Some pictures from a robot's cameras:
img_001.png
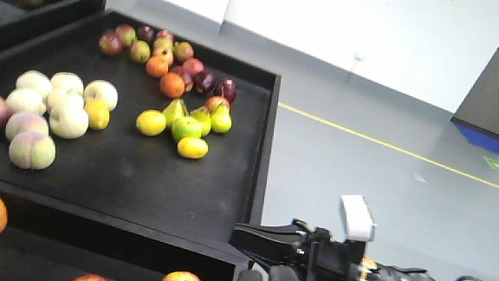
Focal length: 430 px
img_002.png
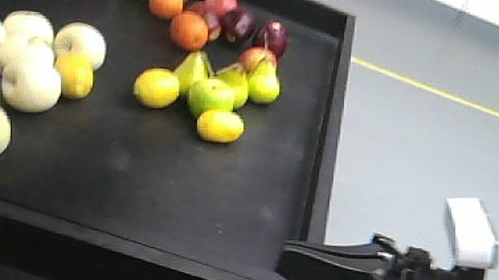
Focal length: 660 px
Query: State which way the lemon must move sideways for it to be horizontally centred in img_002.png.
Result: Right
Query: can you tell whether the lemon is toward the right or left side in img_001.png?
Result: Left
